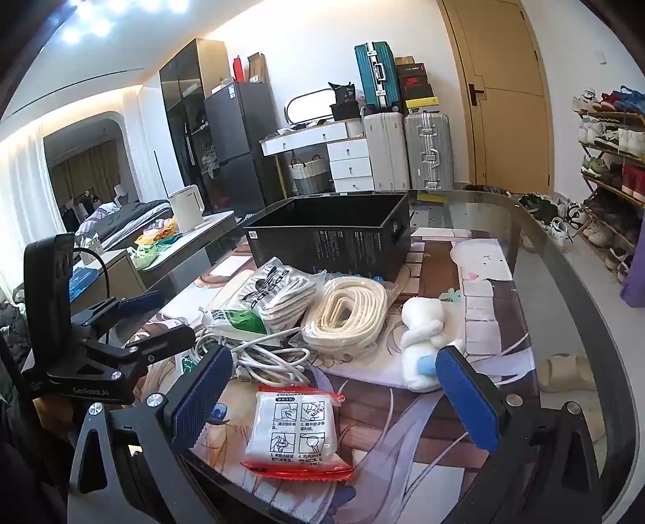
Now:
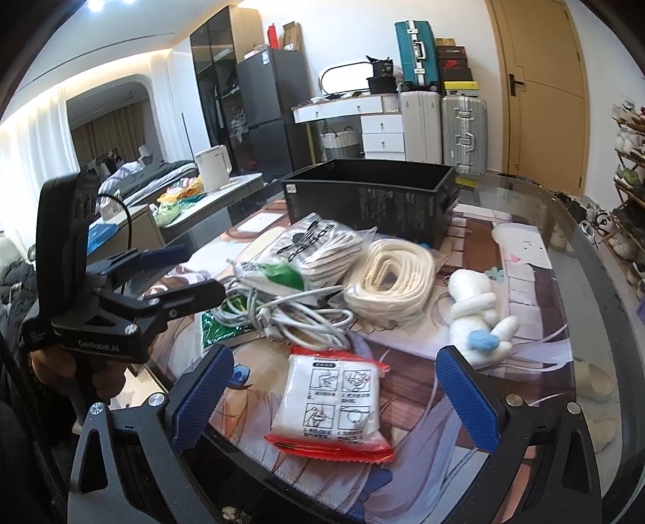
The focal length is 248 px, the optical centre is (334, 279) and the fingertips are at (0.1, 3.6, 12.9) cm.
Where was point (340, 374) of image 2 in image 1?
[299, 407]
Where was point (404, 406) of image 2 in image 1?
[362, 430]
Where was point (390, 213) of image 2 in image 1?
[343, 251]
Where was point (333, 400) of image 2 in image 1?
[294, 429]
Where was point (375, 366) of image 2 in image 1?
[330, 397]
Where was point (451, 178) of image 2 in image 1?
[403, 208]
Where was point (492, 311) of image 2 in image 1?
[439, 337]
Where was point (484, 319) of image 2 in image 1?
[432, 344]
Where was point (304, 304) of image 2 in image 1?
[267, 346]
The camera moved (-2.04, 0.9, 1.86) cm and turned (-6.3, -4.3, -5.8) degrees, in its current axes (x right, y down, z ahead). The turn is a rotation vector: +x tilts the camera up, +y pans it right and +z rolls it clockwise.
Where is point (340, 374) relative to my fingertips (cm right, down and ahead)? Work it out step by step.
Match in image 1: (299, 407)
Lens distortion: too large to triangulate
Depth ≈ 12.1 cm
Right of the camera ≈ 0.3 cm
Down from the camera ≈ 4.9 cm
Offset = (right, down, depth) - fingertips = (0.3, 4.9, 12.1) - (0.1, 3.6, 12.9) = (0.2, 1.3, -0.8) cm
Would closing now pinch that exact spot? maybe
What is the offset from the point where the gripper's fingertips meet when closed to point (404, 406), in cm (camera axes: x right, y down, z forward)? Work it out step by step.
Match in image 1: (362, 430)
Lens distortion: too large to triangulate
Depth ≈ 12.4 cm
Right of the camera ≈ 4.0 cm
Down from the camera ≈ 7.3 cm
Offset = (right, down, depth) - fingertips = (4.0, 7.3, 12.4) - (0.1, 3.6, 12.9) = (3.9, 3.7, -0.5) cm
Would closing now pinch that exact spot? no
